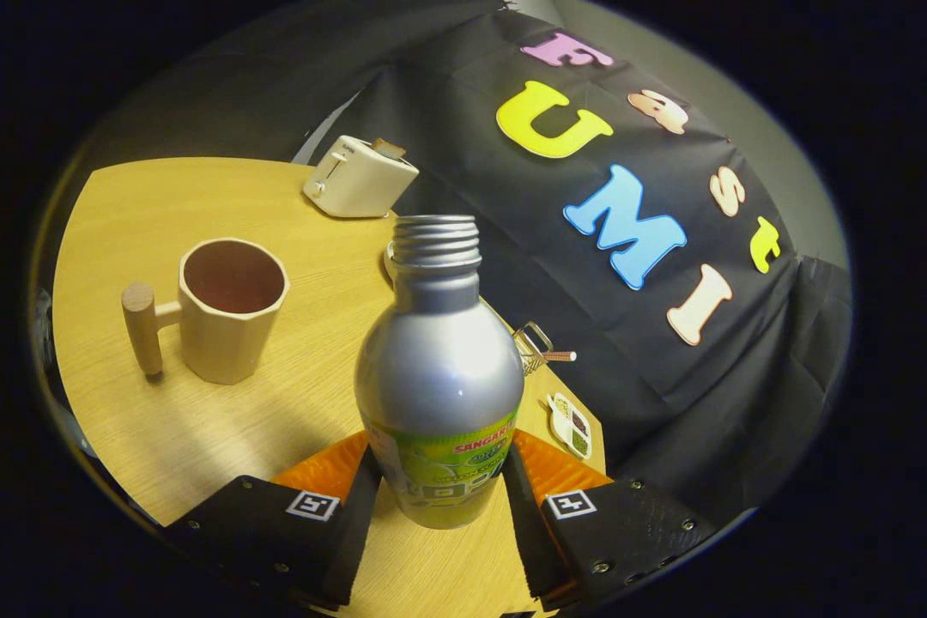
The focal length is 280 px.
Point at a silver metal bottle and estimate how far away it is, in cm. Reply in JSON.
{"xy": [440, 366], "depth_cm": 7.8}
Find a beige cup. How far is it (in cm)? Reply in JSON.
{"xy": [234, 284], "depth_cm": 18.5}
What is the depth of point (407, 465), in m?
0.091
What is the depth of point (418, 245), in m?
0.077
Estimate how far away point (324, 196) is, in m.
0.432
